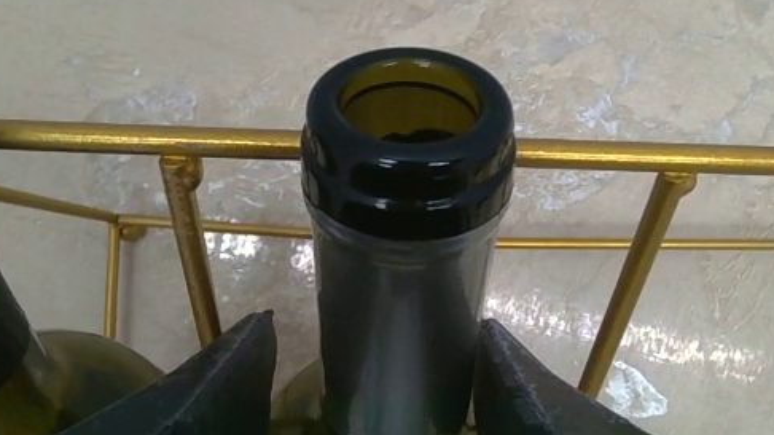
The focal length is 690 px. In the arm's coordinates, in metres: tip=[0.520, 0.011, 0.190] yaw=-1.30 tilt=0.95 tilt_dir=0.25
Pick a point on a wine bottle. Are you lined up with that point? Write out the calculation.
Wine bottle: at (408, 223)
Where the gripper would land, going straight down: (371, 327)
Offset right in the image ≈ 0.006 m
Offset up in the image ≈ 0.017 m
Image right, in the arm's axes = (cos(yaw), sin(yaw)) = (cos(-1.30), sin(-1.30)) = (0.267, -0.964)
Image up, in the arm's axes = (-sin(yaw), cos(yaw)) = (0.964, 0.267)
Move = offset right * image right + offset up * image up = 0.006 * (0.267, -0.964) + 0.017 * (0.964, 0.267) = (0.018, -0.001) m
Target = tip + move = (0.520, 0.011) + (0.018, -0.001) = (0.538, 0.010) m
Length of the move = sqrt(0.018^2 + (-0.001)^2) = 0.018 m
Lined up (within 0.02 m)? 0.018 < 0.02, so yes
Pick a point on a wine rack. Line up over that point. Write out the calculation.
Wine rack: at (758, 163)
Where the gripper would land, going straight down: (371, 327)
Offset right in the image ≈ 0.066 m
Offset up in the image ≈ 0.031 m
Image right, in the arm's axes = (cos(yaw), sin(yaw)) = (cos(-1.30), sin(-1.30)) = (0.267, -0.964)
Image up, in the arm's axes = (-sin(yaw), cos(yaw)) = (0.964, 0.267)
Move = offset right * image right + offset up * image up = 0.066 * (0.267, -0.964) + 0.031 * (0.964, 0.267) = (0.048, -0.055) m
Target = tip + move = (0.520, 0.011) + (0.048, -0.055) = (0.568, -0.044) m
Length of the move = sqrt(0.048^2 + (-0.055)^2) = 0.073 m
Lined up before moving (within 0.02 m)? 0.073 >= 0.02, so no
